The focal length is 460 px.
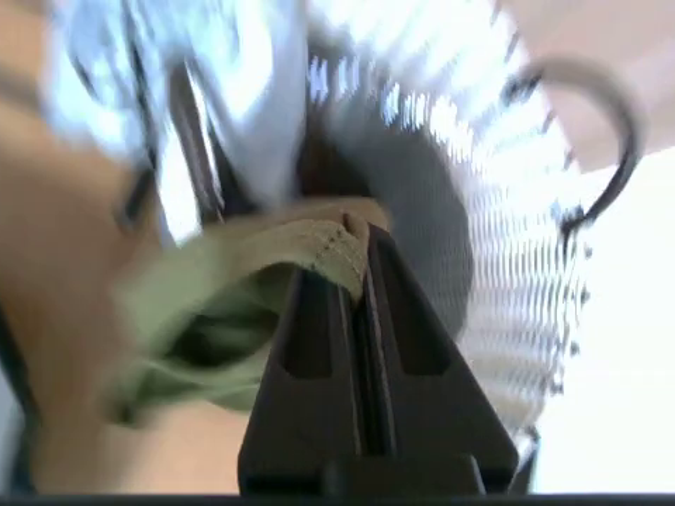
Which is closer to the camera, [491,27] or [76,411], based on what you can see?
[491,27]

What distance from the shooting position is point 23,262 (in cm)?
58.4

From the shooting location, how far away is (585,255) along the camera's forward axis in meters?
0.39

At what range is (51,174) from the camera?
1.985 ft

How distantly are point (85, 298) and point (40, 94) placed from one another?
29.4cm

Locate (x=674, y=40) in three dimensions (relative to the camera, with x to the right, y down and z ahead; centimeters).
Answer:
(52.0, -33.0, 72.0)

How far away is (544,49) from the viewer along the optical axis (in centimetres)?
79.6

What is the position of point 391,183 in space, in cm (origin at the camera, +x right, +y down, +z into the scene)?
(6.9, -8.9, 58.7)

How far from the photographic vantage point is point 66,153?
2.021 feet

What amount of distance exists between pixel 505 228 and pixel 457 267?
0.07 meters

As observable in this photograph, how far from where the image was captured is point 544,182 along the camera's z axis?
16.35 inches

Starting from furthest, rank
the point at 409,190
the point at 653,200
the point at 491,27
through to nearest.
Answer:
the point at 653,200, the point at 409,190, the point at 491,27

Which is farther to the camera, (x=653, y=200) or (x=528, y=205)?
(x=653, y=200)

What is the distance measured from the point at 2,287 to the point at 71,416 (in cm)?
19.6

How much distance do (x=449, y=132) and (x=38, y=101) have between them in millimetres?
557

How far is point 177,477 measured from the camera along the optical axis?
0.63 meters

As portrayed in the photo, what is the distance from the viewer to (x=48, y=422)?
0.58m

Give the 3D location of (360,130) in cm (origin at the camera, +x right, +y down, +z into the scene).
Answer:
(2.9, -15.6, 57.9)

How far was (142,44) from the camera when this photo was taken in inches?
9.82

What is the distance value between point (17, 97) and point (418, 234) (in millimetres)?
574

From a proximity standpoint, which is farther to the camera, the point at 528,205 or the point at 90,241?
the point at 90,241

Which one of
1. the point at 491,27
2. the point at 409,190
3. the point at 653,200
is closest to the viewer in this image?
the point at 491,27

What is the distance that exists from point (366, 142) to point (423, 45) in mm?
145
